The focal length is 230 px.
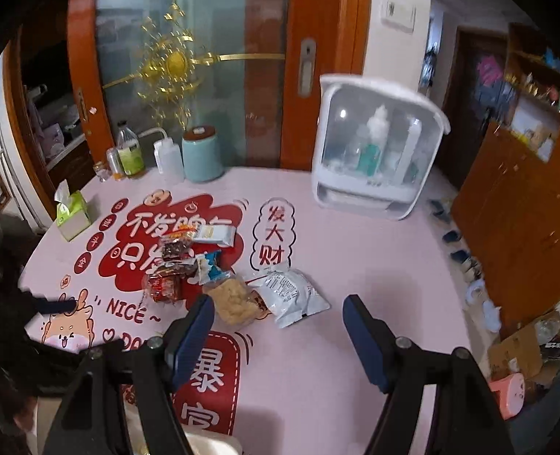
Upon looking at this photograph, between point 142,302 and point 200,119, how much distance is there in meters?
0.514

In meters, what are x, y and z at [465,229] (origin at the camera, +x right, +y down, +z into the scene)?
(1.633, -0.006, 1.466)

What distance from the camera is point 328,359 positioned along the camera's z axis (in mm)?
279

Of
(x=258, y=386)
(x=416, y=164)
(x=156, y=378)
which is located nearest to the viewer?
(x=156, y=378)

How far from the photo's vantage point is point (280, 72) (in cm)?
47.0

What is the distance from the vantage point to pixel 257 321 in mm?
321

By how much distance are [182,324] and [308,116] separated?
1.870 ft

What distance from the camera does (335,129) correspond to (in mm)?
388

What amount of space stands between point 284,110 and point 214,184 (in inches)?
10.72

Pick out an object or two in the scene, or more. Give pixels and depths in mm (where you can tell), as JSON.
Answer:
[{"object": "green tissue box", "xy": [72, 212]}, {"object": "white plastic cabinet", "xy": [375, 151], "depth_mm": 414}, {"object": "pink printed tablecloth", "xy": [350, 242], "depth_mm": 443}, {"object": "teal canister", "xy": [201, 153], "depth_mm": 516}]

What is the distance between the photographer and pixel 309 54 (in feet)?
1.361

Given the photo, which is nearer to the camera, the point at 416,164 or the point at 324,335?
the point at 324,335

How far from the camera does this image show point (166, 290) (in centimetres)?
31.7

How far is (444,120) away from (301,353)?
1.619 ft

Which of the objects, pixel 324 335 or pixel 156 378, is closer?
pixel 156 378

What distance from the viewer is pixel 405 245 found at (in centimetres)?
44.4

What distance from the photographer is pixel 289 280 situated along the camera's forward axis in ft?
1.049

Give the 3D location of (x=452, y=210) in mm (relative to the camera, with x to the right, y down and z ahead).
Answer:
(1642, -184, 1664)
